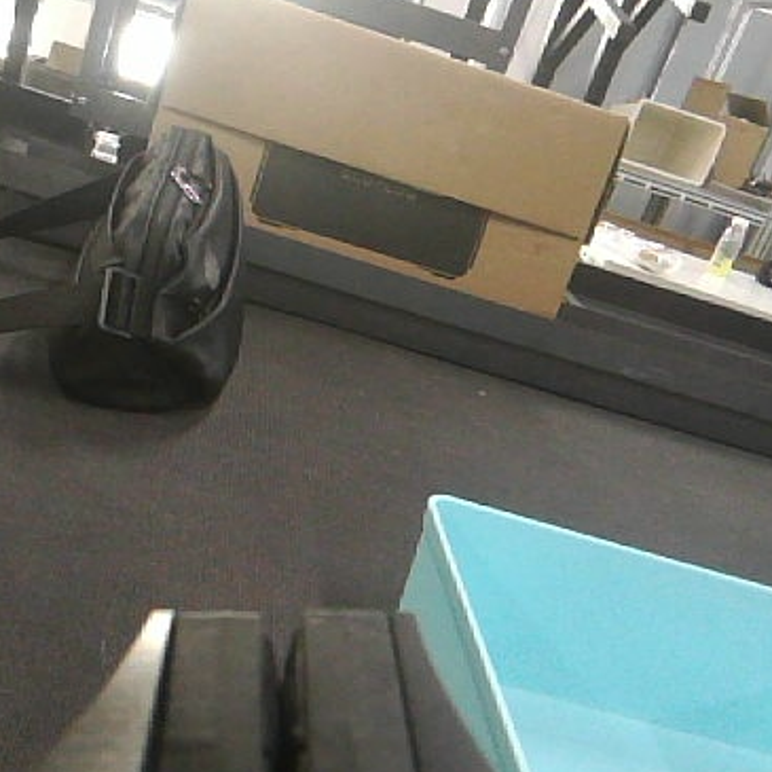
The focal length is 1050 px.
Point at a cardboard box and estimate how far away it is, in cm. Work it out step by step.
Location: (396, 155)
Edges: (165, 78), (593, 224)
Span in pixels = √((593 - 165)² + (224 - 78)²) = 452 px
Real span ≈ 45.0 cm
Distance from the camera = focal length × real span / span in pixels = 1050 × 45.0 / 452 = 104.5 cm
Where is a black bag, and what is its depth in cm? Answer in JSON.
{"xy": [146, 322], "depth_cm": 70.5}
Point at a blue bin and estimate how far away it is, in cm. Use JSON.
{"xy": [730, 747], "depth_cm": 58.8}
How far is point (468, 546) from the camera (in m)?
0.55
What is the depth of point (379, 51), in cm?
100.5
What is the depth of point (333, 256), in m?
1.05
